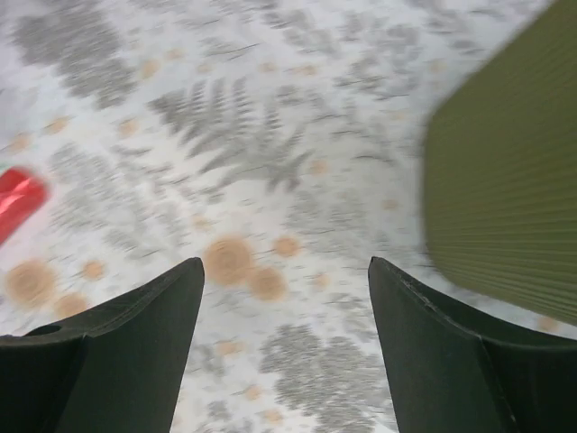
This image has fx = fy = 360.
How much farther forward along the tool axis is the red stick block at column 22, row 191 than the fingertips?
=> 12.4 cm.
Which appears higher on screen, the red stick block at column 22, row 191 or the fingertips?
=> The red stick block at column 22, row 191.
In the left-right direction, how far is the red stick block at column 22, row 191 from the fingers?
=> 22.1 cm to the left.
